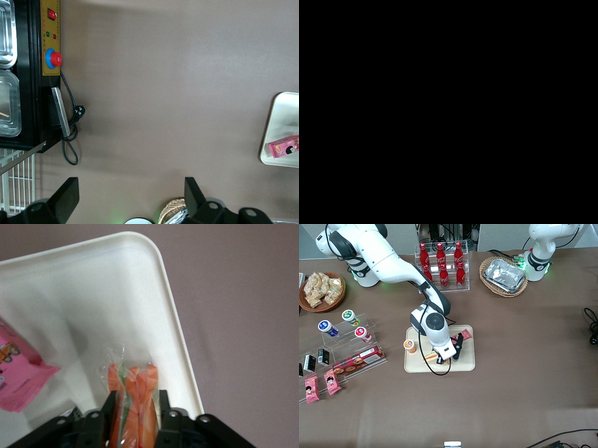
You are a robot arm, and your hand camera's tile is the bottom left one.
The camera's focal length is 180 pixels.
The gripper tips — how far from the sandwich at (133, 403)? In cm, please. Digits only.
1.4
